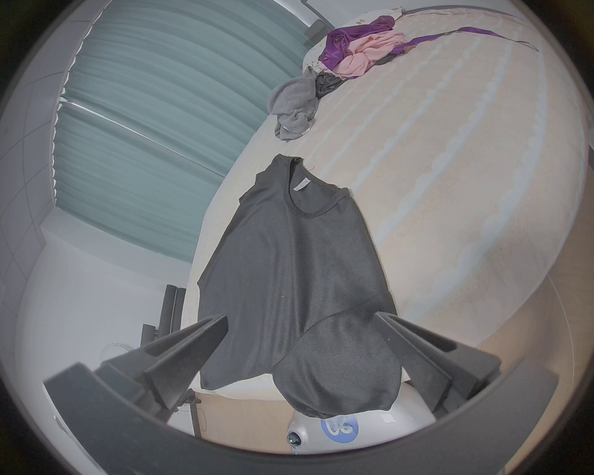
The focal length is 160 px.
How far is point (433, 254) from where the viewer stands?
107 millimetres

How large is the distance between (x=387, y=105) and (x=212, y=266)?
2.162 feet

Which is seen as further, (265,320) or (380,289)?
(265,320)

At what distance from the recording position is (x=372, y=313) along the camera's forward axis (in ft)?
0.404

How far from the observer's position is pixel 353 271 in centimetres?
15.4

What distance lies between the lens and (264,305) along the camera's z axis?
0.781 feet

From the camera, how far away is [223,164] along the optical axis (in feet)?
4.894

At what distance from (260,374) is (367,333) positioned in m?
0.183

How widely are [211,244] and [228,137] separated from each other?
1203mm

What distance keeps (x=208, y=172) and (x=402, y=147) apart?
180.6 cm

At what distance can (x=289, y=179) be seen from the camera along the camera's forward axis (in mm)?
314

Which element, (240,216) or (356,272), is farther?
(240,216)

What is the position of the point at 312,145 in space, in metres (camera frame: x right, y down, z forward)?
(0.035, -0.198, 0.319)

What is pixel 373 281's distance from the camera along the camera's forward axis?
0.441 feet

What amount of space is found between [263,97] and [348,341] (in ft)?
5.724

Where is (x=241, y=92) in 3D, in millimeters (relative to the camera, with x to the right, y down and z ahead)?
(-487, -1279, 1075)

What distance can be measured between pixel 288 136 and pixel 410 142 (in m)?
0.341

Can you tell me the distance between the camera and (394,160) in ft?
0.535

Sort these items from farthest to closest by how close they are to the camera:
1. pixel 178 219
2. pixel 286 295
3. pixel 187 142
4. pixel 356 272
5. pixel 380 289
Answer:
1. pixel 178 219
2. pixel 187 142
3. pixel 286 295
4. pixel 356 272
5. pixel 380 289

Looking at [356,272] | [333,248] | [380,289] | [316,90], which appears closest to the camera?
[380,289]

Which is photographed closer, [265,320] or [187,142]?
[265,320]

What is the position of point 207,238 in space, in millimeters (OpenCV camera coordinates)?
(-514, 7, 847)

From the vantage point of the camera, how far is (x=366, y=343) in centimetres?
11.7
